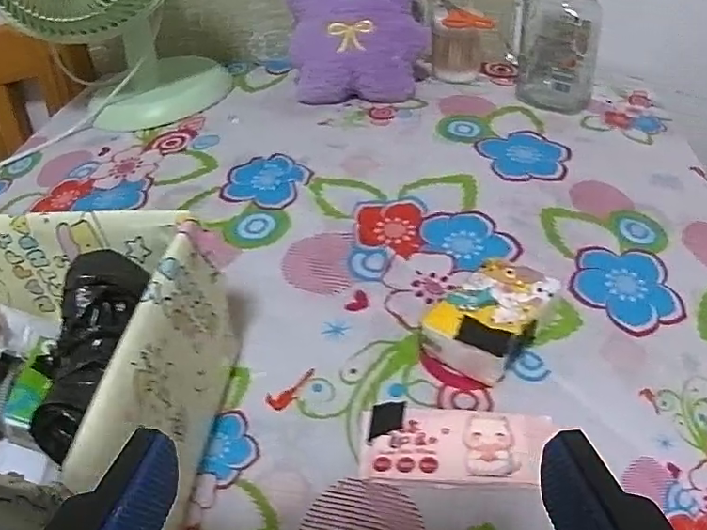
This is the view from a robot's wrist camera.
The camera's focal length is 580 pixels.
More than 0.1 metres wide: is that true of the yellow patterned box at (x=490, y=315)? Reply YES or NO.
NO

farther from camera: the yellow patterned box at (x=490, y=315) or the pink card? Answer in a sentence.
Checking the yellow patterned box at (x=490, y=315) against the pink card, the farther from the camera turns out to be the yellow patterned box.

